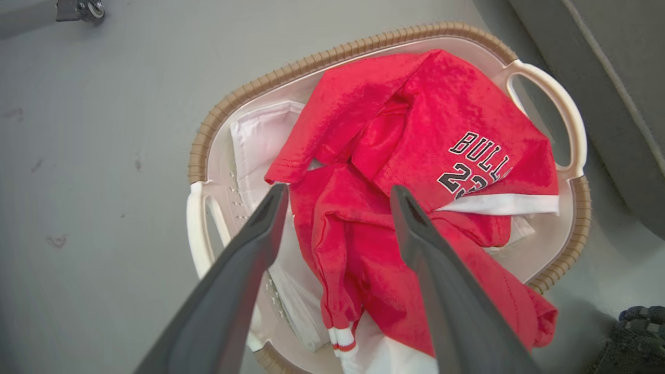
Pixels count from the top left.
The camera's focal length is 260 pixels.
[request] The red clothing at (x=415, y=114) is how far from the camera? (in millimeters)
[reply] 231 mm
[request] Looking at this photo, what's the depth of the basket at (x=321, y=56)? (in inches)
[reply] 7.8 in
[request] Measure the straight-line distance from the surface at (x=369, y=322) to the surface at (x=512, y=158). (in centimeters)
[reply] 18.3 cm
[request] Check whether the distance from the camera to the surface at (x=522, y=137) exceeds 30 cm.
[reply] no
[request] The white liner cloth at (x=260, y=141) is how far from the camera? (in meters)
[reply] 0.217 m
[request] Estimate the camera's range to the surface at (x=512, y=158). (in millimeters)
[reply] 217 mm
